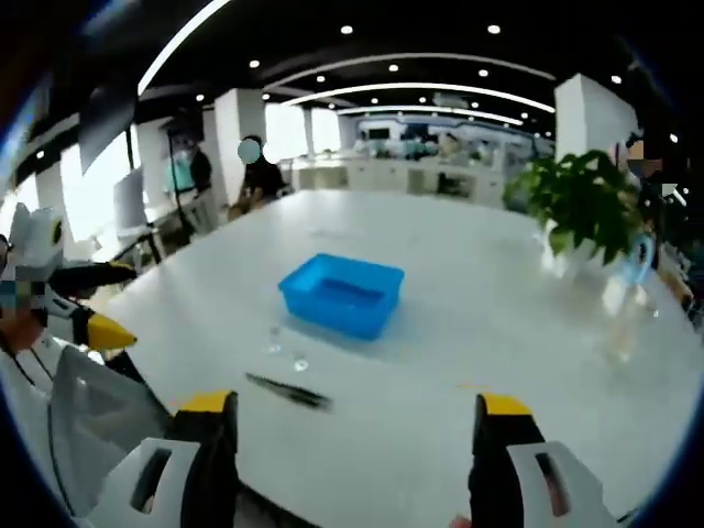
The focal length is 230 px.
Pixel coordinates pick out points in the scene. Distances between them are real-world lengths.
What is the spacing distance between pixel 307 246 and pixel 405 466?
539 mm

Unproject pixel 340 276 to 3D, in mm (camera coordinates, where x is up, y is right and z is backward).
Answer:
(7, -27, -454)

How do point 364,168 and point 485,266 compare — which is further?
point 364,168

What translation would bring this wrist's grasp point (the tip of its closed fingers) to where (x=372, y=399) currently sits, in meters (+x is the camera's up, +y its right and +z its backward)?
(-0.078, 0.017, -0.122)

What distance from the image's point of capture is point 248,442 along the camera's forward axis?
0.192 meters

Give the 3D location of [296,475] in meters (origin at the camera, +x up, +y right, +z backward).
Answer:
(-0.194, -0.058, -0.166)

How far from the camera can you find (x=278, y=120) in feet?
9.887

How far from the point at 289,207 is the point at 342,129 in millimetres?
4201

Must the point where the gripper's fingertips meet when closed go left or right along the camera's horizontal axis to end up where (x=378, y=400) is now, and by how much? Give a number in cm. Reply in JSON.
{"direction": "right", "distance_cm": 2.4}

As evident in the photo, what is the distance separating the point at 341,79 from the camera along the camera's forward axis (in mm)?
3214

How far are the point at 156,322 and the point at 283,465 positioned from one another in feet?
1.282

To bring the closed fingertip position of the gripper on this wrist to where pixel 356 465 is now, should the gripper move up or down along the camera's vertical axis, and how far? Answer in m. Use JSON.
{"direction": "down", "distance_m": 0.123}

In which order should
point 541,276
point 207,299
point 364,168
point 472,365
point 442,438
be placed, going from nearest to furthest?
point 442,438, point 472,365, point 207,299, point 541,276, point 364,168

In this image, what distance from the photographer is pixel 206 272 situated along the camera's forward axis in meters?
0.511

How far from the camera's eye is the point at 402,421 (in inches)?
8.70

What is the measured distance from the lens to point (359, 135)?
14.149 ft

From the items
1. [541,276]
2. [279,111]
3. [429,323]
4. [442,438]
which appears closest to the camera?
[442,438]

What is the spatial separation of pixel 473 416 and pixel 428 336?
0.142m

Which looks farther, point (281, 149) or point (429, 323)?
point (281, 149)

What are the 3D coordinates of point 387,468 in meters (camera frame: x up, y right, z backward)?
(-0.187, 0.033, -0.176)

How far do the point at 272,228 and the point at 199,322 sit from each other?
0.472 m

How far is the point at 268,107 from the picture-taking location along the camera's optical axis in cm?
272.4

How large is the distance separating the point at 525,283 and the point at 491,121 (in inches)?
183.42

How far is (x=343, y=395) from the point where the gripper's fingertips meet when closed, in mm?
149

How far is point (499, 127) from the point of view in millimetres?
3112

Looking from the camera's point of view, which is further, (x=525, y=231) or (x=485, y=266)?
(x=525, y=231)

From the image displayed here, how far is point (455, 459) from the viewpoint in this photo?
0.569 ft
